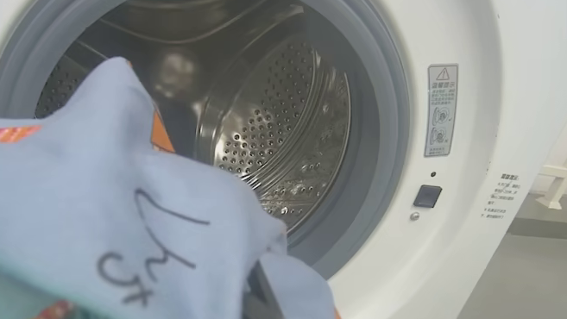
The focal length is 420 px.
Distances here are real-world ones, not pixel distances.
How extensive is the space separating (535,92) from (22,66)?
0.378 metres

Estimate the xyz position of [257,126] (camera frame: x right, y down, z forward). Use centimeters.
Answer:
(-4.2, -5.4, 68.0)

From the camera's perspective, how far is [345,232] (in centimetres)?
38.7

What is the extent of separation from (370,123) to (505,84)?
10.3 cm

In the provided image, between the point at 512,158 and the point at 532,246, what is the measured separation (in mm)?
1178

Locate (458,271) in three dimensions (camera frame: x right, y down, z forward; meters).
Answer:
(0.167, 0.108, 0.431)

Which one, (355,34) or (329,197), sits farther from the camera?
(329,197)

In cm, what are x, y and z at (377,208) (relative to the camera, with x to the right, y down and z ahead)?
(8.0, 4.2, 38.1)

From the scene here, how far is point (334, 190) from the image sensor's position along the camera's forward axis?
0.421 meters

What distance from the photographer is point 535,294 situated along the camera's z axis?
1.139 metres

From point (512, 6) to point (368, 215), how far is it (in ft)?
0.627

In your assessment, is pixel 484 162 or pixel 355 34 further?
pixel 484 162

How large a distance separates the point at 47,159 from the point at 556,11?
1.213ft

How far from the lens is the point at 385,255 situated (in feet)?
1.361

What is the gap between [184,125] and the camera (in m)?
0.644

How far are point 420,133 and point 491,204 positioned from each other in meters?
0.104

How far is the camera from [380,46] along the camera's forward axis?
1.023 feet

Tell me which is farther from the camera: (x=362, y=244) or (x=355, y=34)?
(x=362, y=244)

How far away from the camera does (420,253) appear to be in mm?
426

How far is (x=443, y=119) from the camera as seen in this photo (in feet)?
1.187

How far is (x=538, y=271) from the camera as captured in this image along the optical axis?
1247 millimetres
